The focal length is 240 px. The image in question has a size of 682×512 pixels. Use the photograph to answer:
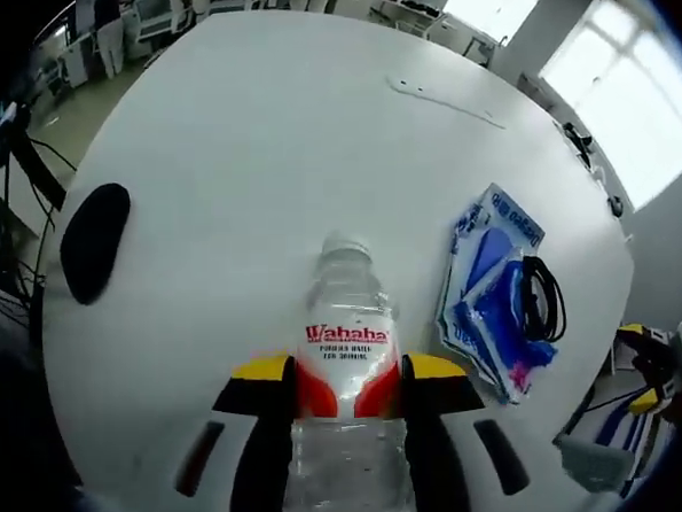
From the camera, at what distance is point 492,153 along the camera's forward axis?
1.027 feet

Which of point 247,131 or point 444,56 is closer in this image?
point 247,131

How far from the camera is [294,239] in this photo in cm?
17.6

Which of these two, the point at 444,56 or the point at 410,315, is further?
the point at 444,56

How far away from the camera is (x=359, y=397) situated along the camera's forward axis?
0.075 metres

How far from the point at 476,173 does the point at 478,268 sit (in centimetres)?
15.1

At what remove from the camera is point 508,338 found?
6.38 inches

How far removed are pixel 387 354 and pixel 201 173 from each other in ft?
0.656

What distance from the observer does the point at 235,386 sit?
0.078 m

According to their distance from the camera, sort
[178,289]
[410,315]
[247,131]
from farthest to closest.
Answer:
[247,131] > [410,315] > [178,289]

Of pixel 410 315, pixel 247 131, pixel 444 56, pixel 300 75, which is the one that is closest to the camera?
pixel 410 315

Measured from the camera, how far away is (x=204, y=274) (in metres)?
0.150

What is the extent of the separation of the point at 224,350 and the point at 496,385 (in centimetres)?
21.3

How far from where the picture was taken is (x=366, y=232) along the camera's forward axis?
19.3 cm

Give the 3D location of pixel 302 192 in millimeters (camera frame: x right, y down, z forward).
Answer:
(-32, -52, 194)

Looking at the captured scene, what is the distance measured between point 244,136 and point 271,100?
73 mm

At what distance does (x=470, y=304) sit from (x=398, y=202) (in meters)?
0.111

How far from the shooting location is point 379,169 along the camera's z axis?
225 mm

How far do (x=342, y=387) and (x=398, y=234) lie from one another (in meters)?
0.147

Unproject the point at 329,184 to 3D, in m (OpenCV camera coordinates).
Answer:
(-0.010, -0.062, 0.204)

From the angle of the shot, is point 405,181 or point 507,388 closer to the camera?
point 507,388

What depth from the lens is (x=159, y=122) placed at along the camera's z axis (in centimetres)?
18.9

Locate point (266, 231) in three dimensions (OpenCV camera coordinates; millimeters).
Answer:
(-55, -18, 173)
